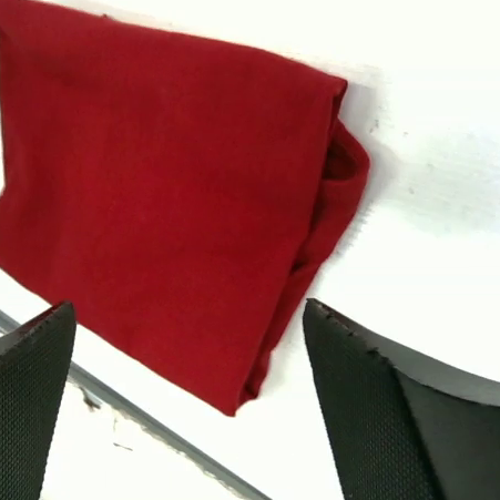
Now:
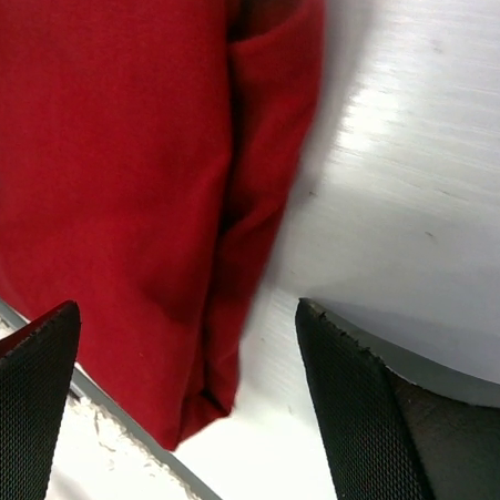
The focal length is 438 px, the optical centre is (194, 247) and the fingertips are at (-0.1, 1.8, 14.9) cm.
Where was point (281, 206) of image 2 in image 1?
[319, 266]
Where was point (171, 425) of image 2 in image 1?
[234, 399]
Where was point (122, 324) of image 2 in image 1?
[205, 330]
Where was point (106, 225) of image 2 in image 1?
[196, 265]
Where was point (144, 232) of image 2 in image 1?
[232, 270]
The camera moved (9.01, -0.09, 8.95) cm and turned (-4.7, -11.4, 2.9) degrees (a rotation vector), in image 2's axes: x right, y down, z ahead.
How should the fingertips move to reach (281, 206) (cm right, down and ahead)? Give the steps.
Same point in image 1: (319, 266)
Lens distortion: small
Without the rotation = (319, 266) rotated by (4.7, 11.4, -2.9) degrees = (420, 221)
Shift in x = 420 - 281 = 139 px
Pixels from centre = 420 - 194 = 226 px
Depth = (focal length · move right - pixels from centre · move ahead) / shift = (438 · 9.01 - 226 · 8.95) / 139 = (3946.38 - 2022.7) / 139 = 1923.68 / 139 = 13.8 cm
Right of the camera = (x - centre x) · depth / focal length = (281 - 194) · 13.8 / 438 = 2.7 cm
Down from the camera = (y - centre y) · depth / focal length = (206 - 247) · 13.8 / 438 = -1.3 cm
Offset = (right, down, depth) - fingertips = (2.7, -1.3, 13.8) - (-0.1, 1.8, 14.9) = (2.8, -3.1, -1.1) cm
Is that point where the fingertips would close? no
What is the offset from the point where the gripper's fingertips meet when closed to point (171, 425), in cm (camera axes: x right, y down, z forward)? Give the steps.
Same point in image 1: (234, 399)
Lens distortion: small
Without the rotation = (234, 399) rotated by (4.7, 11.4, -2.9) degrees = (330, 360)
Shift in x = 330 - 171 = 159 px
Pixels from centre = 330 - 194 = 136 px
Depth = (focal length · move right - pixels from centre · move ahead) / shift = (438 · 9.01 - 136 · 8.95) / 159 = (3946.38 - 1217.2) / 159 = 2729.18 / 159 = 17.2 cm
Right of the camera = (x - centre x) · depth / focal length = (171 - 194) · 17.2 / 438 = -0.9 cm
Down from the camera = (y - centre y) · depth / focal length = (425 - 247) · 17.2 / 438 = 7.0 cm
Offset = (right, down, depth) - fingertips = (-0.9, 7.0, 17.2) - (-0.1, 1.8, 14.9) = (-0.8, 5.2, 2.3) cm
Is that point where the fingertips would close? no
